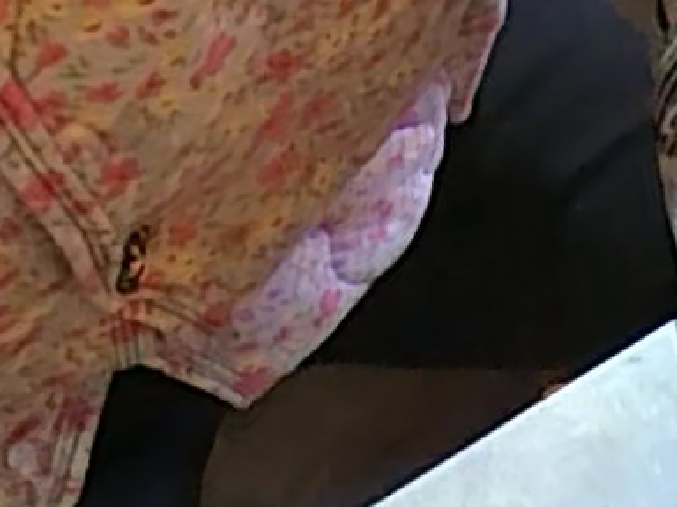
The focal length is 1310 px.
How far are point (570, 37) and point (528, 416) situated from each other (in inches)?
8.54

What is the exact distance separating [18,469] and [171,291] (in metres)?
0.114

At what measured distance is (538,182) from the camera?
20.97 inches

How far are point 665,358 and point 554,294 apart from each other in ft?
0.660

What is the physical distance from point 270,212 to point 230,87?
0.062 meters

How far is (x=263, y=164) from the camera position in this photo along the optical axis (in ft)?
1.134

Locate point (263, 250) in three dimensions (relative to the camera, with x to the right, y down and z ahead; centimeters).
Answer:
(-2.0, -0.1, 36.1)

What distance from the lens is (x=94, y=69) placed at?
0.273 m

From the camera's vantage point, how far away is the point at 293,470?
618 mm

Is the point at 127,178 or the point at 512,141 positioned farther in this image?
the point at 512,141

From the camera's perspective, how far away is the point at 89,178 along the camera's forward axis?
29.6 cm

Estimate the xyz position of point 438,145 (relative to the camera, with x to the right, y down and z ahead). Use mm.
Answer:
(36, -39, 477)

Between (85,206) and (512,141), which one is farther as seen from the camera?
(512,141)

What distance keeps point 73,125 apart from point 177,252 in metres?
0.071

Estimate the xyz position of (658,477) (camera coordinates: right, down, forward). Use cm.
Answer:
(7.9, 5.6, 32.0)

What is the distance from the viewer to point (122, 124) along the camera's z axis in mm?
287

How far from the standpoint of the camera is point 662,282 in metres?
0.505

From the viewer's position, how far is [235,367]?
436 millimetres

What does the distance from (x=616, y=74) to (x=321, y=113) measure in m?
0.190

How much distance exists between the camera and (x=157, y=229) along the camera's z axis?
0.341m
